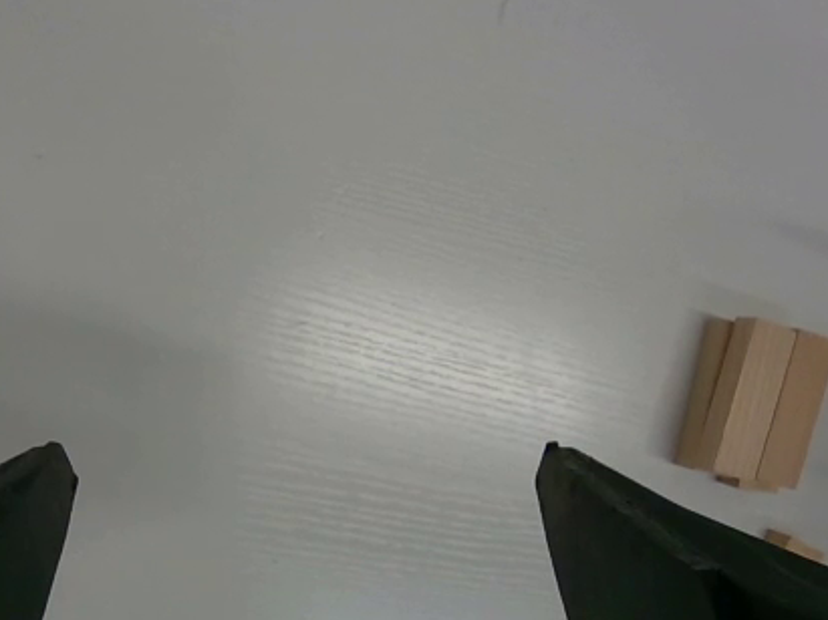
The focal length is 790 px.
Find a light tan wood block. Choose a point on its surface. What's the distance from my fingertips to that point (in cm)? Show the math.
Where the fingertips would meet: at (300, 465), depth ≈ 14.9 cm
Light tan wood block: at (742, 407), depth ≈ 36.8 cm
Forward = object depth - fingertip depth = 36.8 - 14.9 = 21.9 cm
Right of the fingertips ≈ 19.8 cm
Down from the fingertips ≈ 0.0 cm
Total distance = √(forward² + right² + down²) = √(21.9² + 19.8² + 0.0²) = 29.5 cm
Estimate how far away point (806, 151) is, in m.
0.40
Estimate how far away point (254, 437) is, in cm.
34.2
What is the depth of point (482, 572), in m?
0.37
